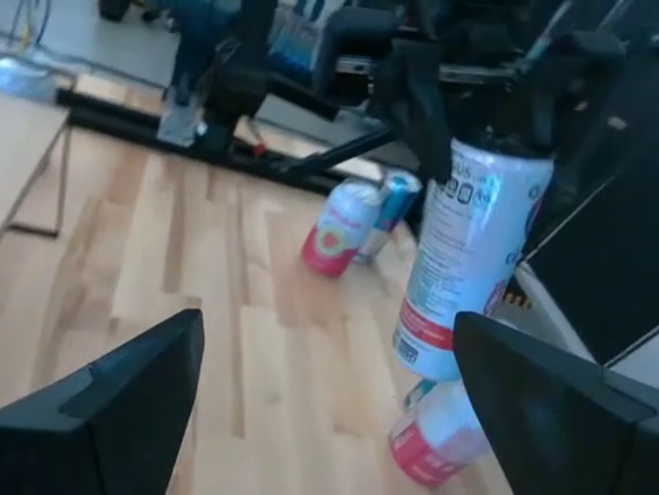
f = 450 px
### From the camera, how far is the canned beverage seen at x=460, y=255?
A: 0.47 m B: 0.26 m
B

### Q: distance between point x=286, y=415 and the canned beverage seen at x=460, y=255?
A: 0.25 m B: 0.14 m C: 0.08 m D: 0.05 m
A

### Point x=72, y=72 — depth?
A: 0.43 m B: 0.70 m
B

